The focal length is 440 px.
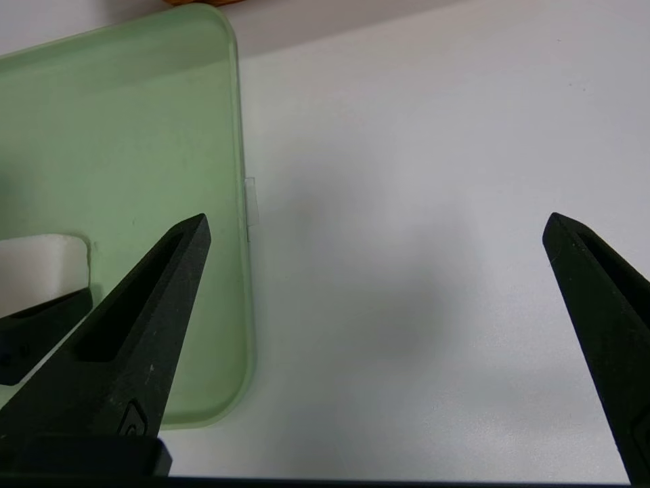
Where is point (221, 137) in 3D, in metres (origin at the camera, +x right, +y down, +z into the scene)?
(-0.066, -0.069, 0.285)

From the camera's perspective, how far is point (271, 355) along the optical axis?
24.6 centimetres

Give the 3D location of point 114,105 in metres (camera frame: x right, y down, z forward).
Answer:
(-0.148, -0.097, 0.312)

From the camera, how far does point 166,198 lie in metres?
0.284

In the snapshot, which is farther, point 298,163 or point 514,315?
point 298,163

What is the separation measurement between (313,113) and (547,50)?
0.461 feet

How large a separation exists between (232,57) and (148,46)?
0.071 meters

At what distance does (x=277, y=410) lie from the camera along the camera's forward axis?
237 mm

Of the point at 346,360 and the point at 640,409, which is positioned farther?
the point at 346,360

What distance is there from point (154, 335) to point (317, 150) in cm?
20.2

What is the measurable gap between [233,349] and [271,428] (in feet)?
0.157

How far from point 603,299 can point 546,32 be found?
22.6cm

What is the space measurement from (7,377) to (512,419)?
0.805 ft

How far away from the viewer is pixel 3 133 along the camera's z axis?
13.03 inches

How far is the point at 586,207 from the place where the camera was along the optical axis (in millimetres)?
223

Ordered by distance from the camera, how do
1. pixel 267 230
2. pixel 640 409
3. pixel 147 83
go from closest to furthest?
pixel 640 409
pixel 267 230
pixel 147 83

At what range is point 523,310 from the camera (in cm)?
21.9

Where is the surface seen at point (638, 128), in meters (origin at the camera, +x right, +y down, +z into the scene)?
(0.166, -0.061, 0.226)

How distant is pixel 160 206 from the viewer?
0.283 meters

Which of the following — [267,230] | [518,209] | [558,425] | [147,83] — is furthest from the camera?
[147,83]

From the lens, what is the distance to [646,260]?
8.31 inches

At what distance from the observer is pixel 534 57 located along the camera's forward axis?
0.249 meters

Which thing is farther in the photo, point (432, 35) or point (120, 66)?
point (120, 66)
